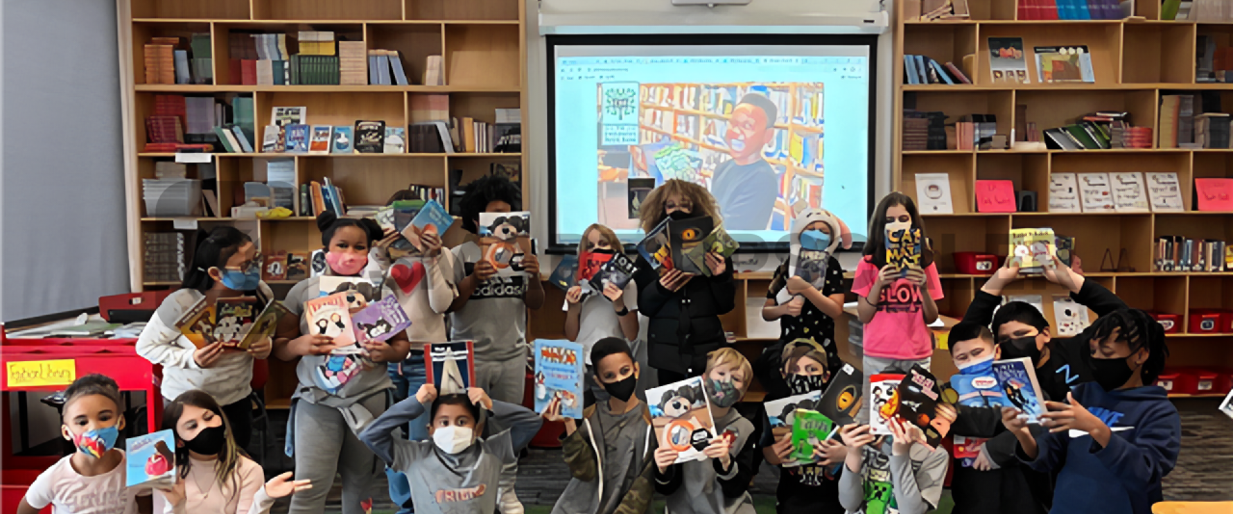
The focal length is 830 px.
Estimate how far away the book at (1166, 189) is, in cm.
521.1
